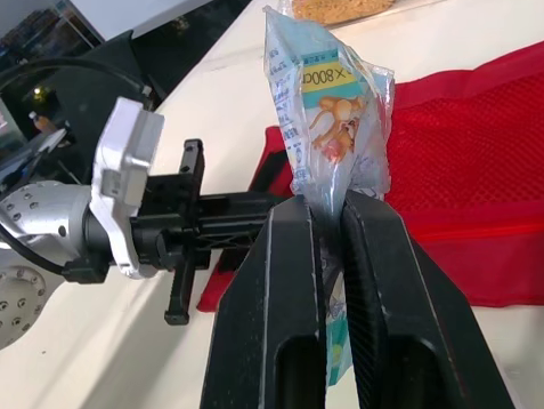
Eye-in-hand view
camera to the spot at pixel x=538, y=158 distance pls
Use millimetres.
228 mm

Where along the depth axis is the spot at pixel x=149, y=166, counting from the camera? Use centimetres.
23.4 cm

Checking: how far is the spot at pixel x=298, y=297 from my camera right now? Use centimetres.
6.4 cm

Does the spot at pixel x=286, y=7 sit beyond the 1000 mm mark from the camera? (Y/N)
N

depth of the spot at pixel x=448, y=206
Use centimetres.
23.9 cm

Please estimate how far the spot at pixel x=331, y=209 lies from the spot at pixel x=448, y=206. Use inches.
6.6 in

